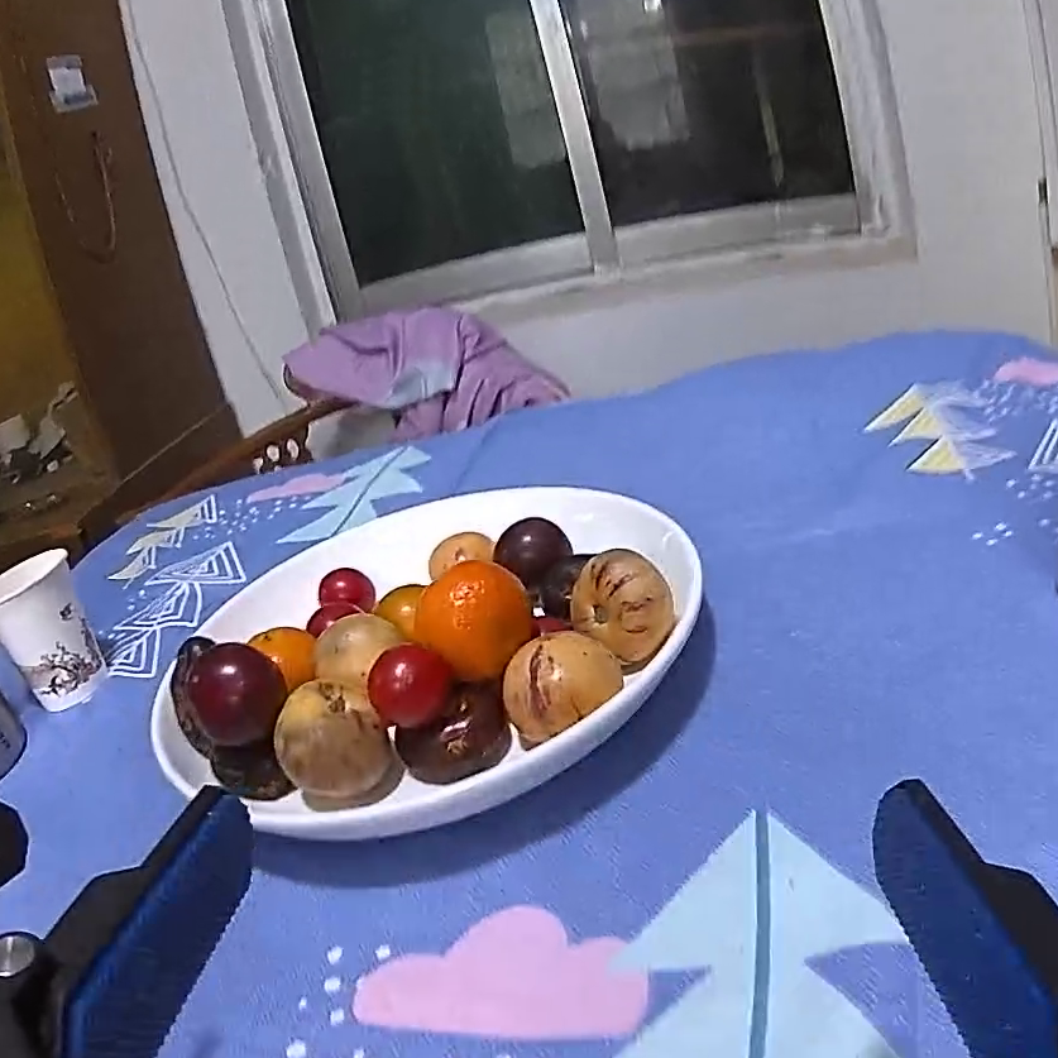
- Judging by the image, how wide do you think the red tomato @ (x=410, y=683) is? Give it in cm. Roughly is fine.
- About 3 centimeters.
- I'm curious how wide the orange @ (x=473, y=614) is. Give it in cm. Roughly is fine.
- About 4 centimeters.
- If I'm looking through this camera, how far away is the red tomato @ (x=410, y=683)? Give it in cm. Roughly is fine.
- About 26 centimeters.
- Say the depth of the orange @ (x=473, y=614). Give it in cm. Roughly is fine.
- About 28 centimeters.
